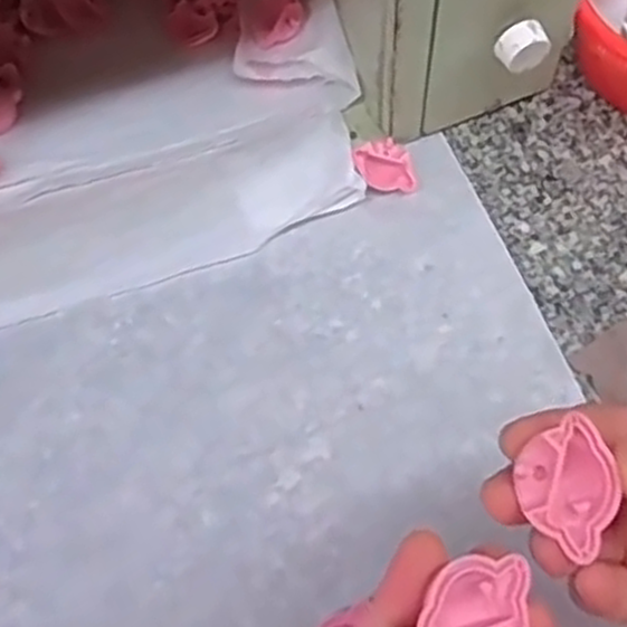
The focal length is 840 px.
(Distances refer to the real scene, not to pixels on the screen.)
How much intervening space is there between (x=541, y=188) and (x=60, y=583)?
0.307m

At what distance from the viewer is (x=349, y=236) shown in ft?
1.486

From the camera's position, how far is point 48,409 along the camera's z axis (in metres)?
0.421

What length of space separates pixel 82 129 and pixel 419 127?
0.189 m

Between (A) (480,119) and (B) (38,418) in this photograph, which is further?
(A) (480,119)

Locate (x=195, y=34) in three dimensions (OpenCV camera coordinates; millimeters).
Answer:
(-69, -162, 471)

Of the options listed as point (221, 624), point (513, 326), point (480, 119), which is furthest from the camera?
point (480, 119)

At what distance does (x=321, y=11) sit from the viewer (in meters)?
0.452

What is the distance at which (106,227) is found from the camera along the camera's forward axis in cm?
44.4

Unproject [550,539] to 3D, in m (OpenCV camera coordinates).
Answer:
(0.066, 0.061, 0.248)

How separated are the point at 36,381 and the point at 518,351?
0.781 ft

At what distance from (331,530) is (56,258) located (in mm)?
194

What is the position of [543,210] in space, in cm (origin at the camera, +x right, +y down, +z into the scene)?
(12.5, -5.7, 45.6)

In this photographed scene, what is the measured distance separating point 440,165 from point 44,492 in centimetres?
26.1

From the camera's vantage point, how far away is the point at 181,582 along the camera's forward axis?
0.391 m

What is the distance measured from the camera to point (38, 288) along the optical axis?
1.442 feet

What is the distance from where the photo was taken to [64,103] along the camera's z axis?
46.6cm

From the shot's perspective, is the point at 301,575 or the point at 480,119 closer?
the point at 301,575

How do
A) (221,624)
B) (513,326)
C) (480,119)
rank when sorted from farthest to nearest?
1. (480,119)
2. (513,326)
3. (221,624)

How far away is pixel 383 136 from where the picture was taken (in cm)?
45.9

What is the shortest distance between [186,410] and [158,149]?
0.467ft

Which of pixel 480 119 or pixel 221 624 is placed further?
pixel 480 119

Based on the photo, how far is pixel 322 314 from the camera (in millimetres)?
433
